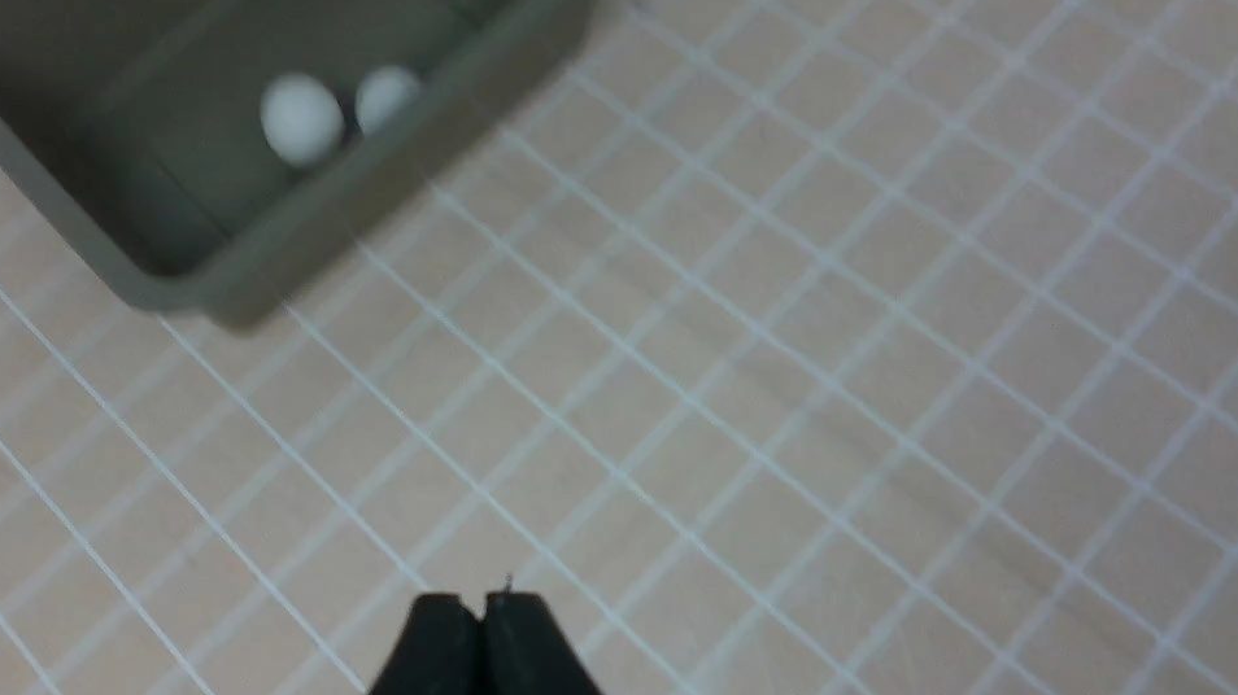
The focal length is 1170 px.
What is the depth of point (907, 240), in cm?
54.4
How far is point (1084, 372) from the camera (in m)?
0.51
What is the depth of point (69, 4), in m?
0.59
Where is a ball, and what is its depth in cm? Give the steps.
Pixel: (300, 105)
Edge pixels: (271, 147), (329, 90)
Apparent size = √((329 - 271)² + (147 - 90)²) = 81 px
True size ≈ 4.0 cm
Depth = focal length × true size / apparent size = 1170 × 4.0 / 81 = 57.8 cm
